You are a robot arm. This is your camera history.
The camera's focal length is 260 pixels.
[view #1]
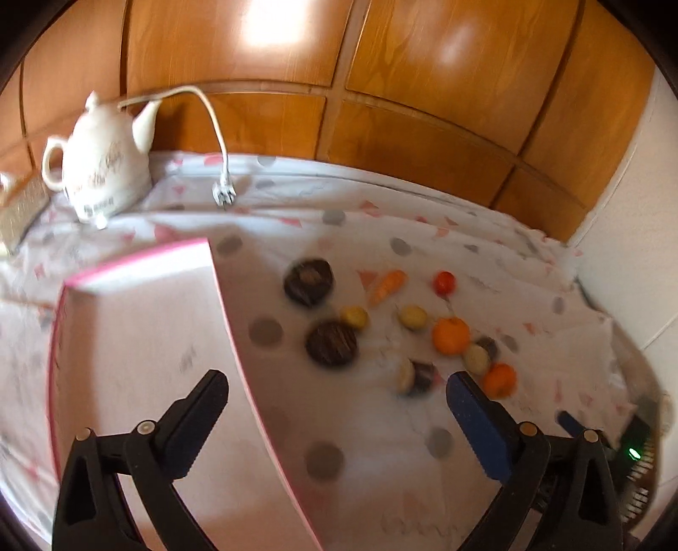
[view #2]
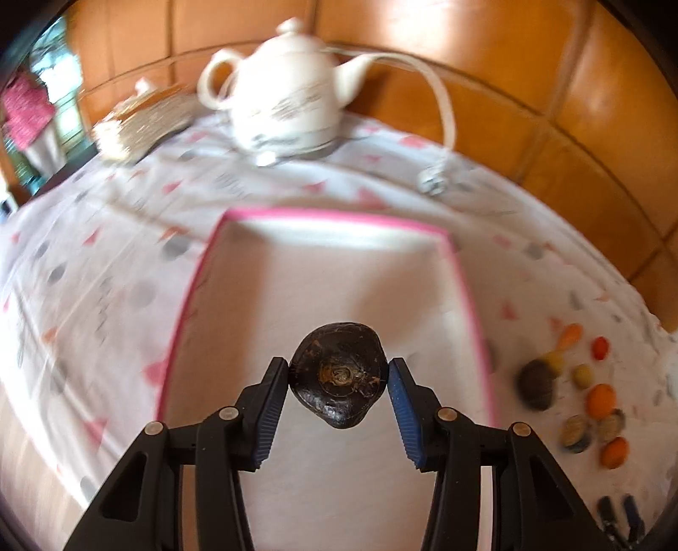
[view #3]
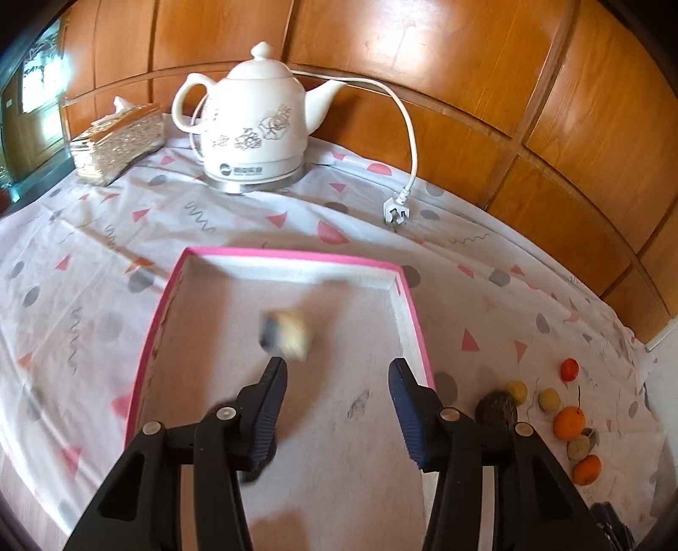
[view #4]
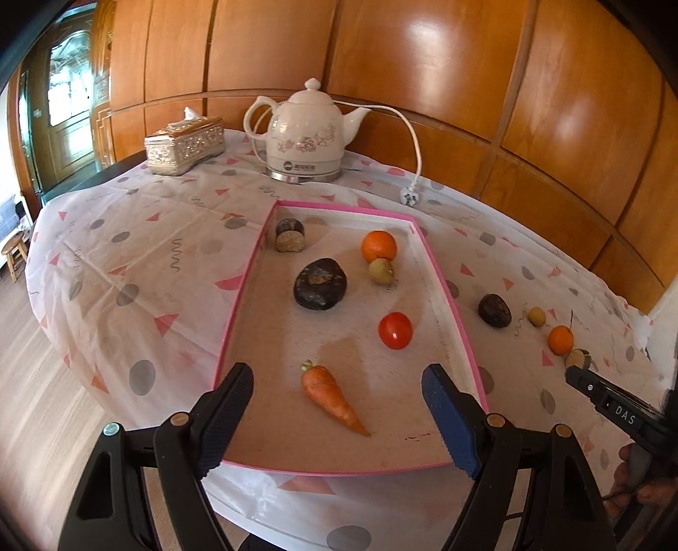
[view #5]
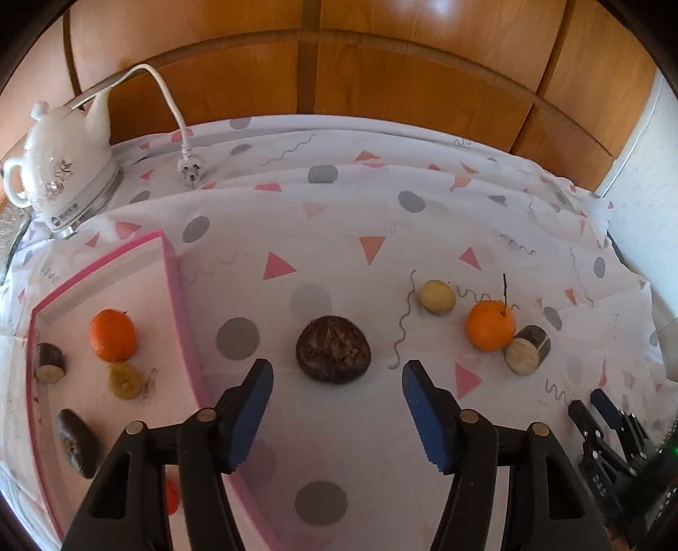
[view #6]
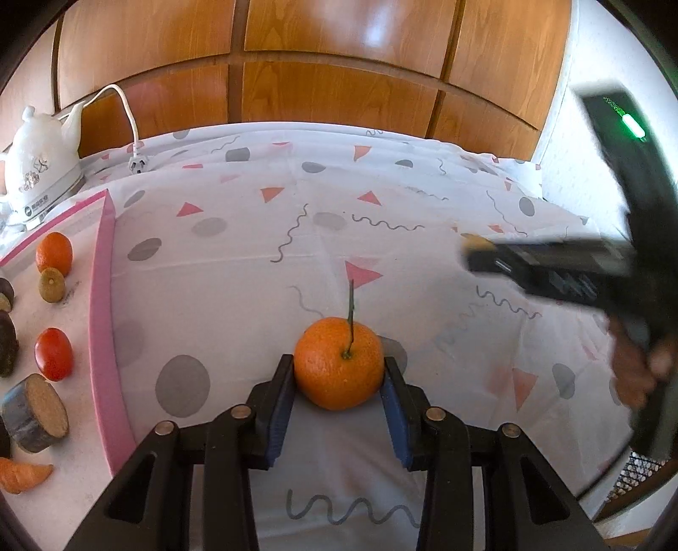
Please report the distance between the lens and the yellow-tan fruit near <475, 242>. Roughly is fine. 168 millimetres
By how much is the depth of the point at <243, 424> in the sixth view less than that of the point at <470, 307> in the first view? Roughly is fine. 243 millimetres
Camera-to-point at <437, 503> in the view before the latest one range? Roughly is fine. 119 millimetres
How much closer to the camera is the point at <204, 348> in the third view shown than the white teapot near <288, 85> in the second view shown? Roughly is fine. 48 millimetres
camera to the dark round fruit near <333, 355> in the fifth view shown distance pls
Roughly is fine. 147 millimetres
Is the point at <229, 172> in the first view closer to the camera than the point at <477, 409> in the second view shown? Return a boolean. false
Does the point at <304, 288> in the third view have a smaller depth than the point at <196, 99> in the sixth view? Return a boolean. true
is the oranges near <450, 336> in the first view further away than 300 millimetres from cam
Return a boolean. false
